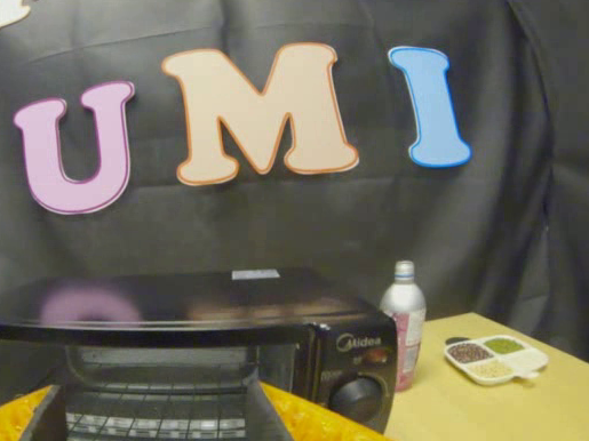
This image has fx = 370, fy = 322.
Prompt: Estimate the distance between the camera and point (x=283, y=347). Roughly is fine.
Response: 22 centimeters

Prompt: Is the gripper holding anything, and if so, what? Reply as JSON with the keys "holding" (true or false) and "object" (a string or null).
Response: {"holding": false, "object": null}

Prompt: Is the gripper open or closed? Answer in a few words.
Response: It is open.

Prompt: What is the distance between the camera and the black toaster oven located at (x=157, y=305)? Roughly is fine.
Response: 25 centimeters

Prompt: What depth would a depth sensor at the camera report for the spot located at (x=356, y=397)? Roughly is fine.
Response: 20 centimeters

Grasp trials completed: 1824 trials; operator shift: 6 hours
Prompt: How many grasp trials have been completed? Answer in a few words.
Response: 1824 trials

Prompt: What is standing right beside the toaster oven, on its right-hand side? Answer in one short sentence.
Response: A bottle with a silver-grey top and a pink lower part is standing next to the toaster oven.

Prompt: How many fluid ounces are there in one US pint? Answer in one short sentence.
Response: There are 16 US fluid ounces in one US pint.

Prompt: How much farther than point (x=39, y=370) is point (x=444, y=157) from the camera? Roughly is fine.
Response: 43 centimeters

